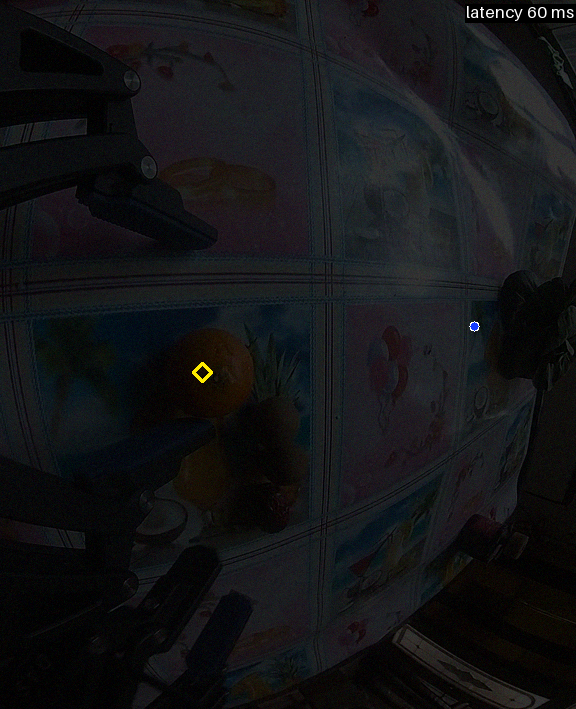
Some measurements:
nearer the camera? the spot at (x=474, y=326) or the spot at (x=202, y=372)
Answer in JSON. {"value": "spot at (x=202, y=372)"}
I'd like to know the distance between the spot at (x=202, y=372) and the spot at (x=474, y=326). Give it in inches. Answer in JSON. {"value_in": 9}
